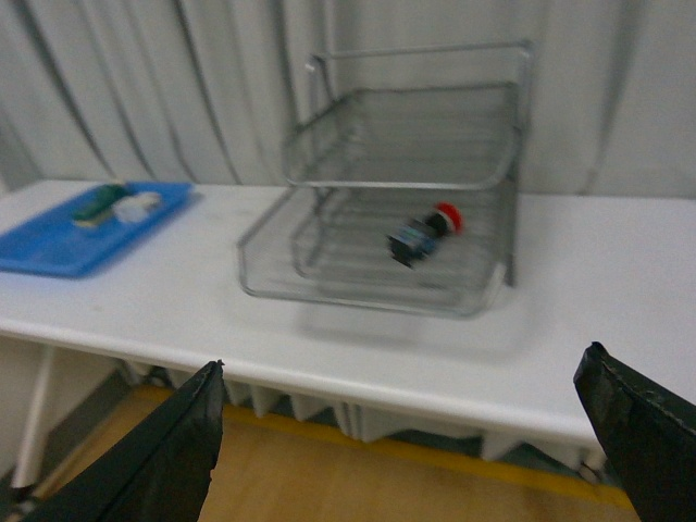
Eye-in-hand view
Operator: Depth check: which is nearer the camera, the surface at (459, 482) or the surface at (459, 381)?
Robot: The surface at (459, 381).
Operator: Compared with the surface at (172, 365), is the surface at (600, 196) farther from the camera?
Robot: Yes.
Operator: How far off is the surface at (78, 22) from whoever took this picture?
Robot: 29.6 in.
